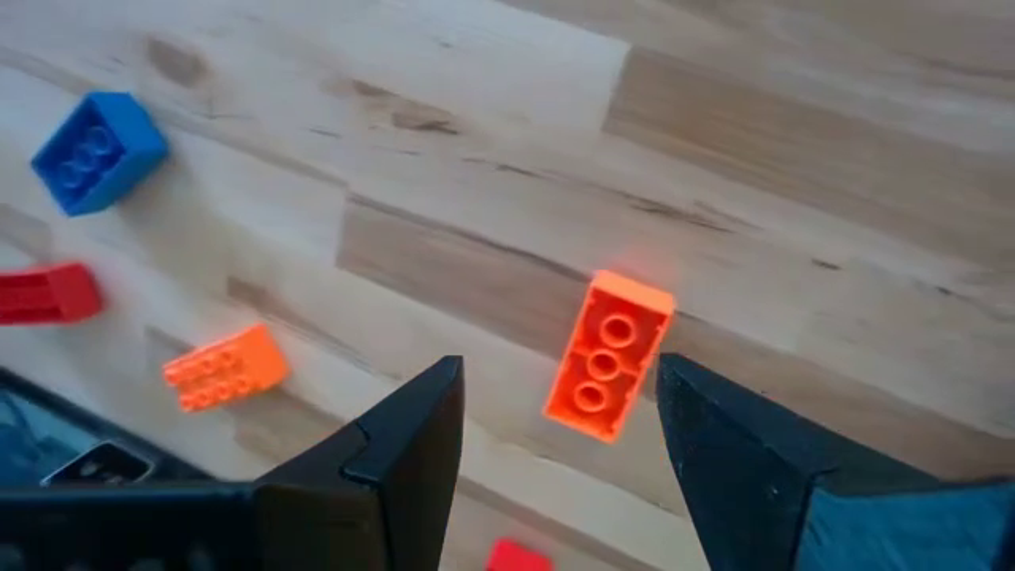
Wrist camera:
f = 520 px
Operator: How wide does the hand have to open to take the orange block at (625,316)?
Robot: about 0.032 m
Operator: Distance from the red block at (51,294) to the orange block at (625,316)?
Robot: about 0.319 m
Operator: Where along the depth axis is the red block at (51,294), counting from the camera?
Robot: about 0.288 m
